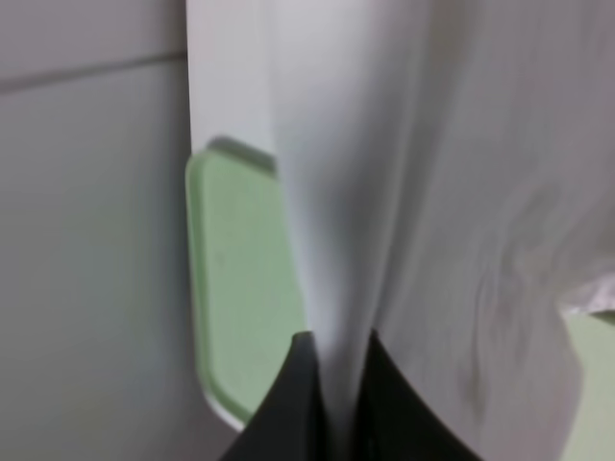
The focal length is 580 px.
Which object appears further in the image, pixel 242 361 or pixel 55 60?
pixel 242 361

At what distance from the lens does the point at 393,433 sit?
85 millimetres

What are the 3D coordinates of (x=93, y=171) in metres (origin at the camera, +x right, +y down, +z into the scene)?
(-0.157, -0.045, 0.419)

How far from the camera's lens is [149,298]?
521 mm

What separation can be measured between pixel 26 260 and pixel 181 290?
0.17m

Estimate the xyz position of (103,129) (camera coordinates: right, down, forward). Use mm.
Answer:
(-147, -74, 412)

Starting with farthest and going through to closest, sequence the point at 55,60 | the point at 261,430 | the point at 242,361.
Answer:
the point at 242,361, the point at 55,60, the point at 261,430

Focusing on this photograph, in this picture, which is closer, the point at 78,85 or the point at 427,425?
the point at 427,425

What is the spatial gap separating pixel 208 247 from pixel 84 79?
16.4 cm

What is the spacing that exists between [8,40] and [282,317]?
26.1 cm

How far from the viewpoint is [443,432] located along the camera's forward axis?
0.09m

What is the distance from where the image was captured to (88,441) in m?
0.52

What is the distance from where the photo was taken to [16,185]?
0.38 meters

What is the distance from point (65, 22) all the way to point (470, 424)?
1.069ft

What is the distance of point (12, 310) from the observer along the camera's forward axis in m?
0.41

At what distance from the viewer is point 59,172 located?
1.301 ft

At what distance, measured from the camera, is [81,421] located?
0.51 metres

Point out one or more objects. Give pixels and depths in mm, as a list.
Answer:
- tray (241, 289): 479 mm
